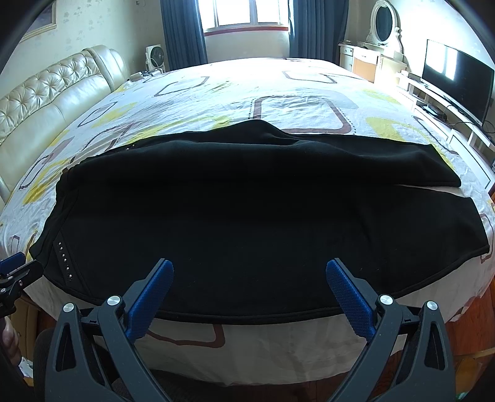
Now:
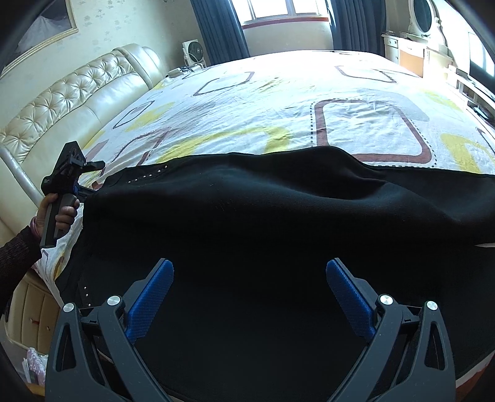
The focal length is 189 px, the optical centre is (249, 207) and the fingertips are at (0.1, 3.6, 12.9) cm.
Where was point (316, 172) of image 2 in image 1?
[245, 136]
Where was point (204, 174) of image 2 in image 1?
[165, 141]
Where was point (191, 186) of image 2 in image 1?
[157, 147]
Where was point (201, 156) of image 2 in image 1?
[162, 136]
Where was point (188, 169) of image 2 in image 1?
[152, 143]
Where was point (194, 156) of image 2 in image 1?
[156, 136]
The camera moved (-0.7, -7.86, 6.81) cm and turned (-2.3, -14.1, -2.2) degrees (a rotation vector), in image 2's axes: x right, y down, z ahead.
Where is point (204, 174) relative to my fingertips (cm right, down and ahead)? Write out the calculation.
Match in image 1: (165, 141)
Lens distortion: too large to triangulate
Depth ≈ 21.1 cm
Right of the camera ≈ -5.2 cm
Down from the camera ≈ -3.8 cm
From the fingertips = (right, down, depth) - fingertips = (-5.2, -3.8, 21.1) - (0.1, 3.6, 12.9) = (-5.3, -7.4, 8.2) cm
Between the fingers? no
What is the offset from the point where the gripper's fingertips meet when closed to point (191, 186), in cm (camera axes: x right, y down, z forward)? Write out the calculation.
Match in image 1: (157, 147)
Lens distortion: too large to triangulate
Depth ≈ 19.2 cm
Right of the camera ≈ -6.2 cm
Down from the camera ≈ -2.2 cm
From the fingertips = (right, down, depth) - fingertips = (-6.2, -2.2, 19.2) - (0.1, 3.6, 12.9) = (-6.3, -5.8, 6.3) cm
Between the fingers? no
